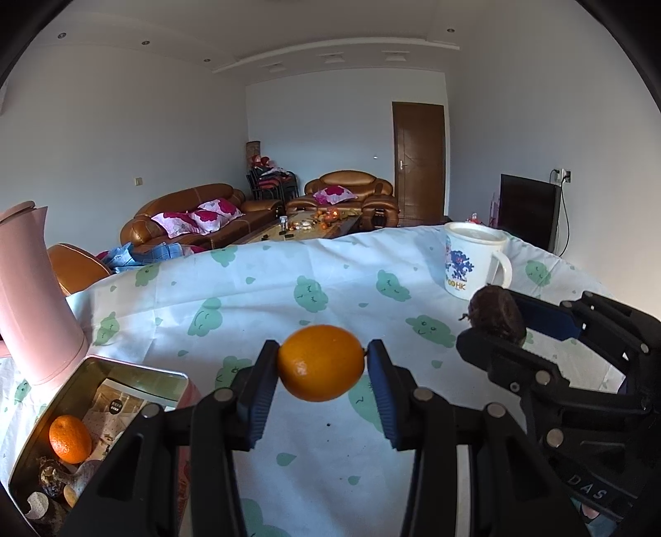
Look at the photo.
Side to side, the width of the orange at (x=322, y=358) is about 0.04 metres.
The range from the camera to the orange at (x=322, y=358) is 0.10 metres.
